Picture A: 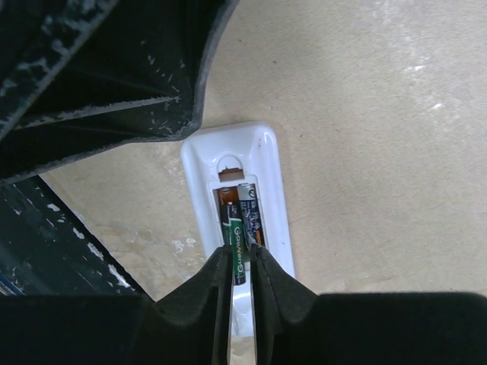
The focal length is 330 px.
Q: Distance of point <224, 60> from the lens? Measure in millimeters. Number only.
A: 163
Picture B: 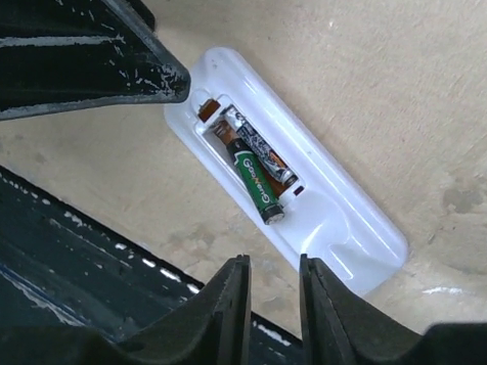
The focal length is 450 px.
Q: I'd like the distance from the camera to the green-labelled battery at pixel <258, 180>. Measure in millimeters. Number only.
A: 197
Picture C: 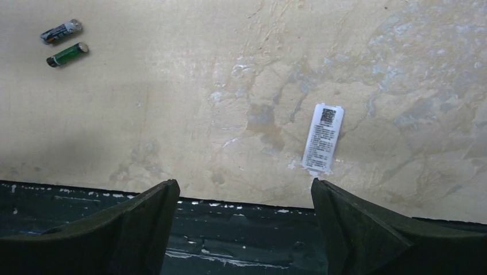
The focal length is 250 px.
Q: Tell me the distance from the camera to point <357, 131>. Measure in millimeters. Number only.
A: 210
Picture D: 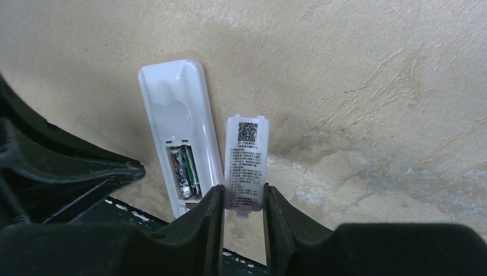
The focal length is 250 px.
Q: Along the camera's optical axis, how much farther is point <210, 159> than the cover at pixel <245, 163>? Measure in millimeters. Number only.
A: 44
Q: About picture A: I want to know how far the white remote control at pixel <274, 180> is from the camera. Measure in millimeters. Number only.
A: 167
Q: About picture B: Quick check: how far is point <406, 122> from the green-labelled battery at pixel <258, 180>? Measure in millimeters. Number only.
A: 71
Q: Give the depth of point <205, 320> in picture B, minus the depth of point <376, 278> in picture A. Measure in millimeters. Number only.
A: -122
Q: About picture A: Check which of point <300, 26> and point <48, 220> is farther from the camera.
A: point <48, 220>
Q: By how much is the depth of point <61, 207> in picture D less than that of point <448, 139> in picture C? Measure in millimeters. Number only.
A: 43
